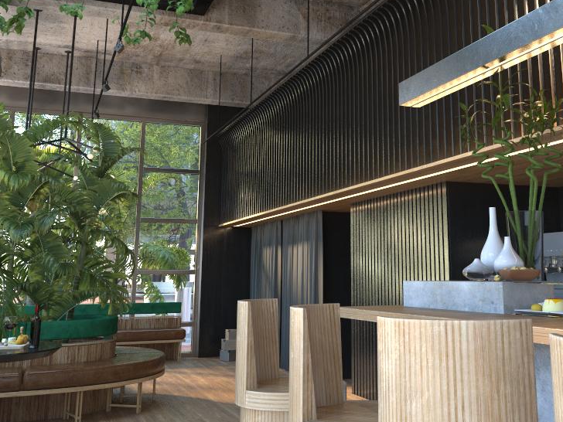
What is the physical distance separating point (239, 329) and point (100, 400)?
13.1ft

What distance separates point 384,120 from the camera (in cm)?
589

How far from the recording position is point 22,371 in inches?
257

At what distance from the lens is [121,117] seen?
11.3m

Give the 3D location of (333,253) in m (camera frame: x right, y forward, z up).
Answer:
(0.66, 8.73, -0.53)

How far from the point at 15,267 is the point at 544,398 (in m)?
6.10

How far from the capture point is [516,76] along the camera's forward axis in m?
4.18

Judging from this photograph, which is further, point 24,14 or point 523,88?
point 24,14

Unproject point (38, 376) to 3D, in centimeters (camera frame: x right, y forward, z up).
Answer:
(-200, 616, -136)

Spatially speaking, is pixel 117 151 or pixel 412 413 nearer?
pixel 412 413

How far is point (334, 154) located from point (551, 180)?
2.16 meters

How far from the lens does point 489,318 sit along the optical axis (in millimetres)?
2993

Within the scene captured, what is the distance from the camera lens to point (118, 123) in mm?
11331

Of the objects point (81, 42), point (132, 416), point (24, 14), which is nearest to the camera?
point (24, 14)

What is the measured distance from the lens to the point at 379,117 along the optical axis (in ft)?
19.7

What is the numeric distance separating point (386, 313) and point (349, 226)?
526cm

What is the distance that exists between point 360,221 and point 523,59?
14.0ft

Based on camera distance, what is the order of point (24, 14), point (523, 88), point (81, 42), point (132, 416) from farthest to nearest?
point (81, 42) → point (132, 416) → point (24, 14) → point (523, 88)

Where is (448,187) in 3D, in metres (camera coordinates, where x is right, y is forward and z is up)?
(1.44, 5.85, 0.20)

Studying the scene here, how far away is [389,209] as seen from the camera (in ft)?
22.5

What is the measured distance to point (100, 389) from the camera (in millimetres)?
6969

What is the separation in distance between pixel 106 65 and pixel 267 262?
3.83 meters

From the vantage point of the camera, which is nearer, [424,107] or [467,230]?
[424,107]
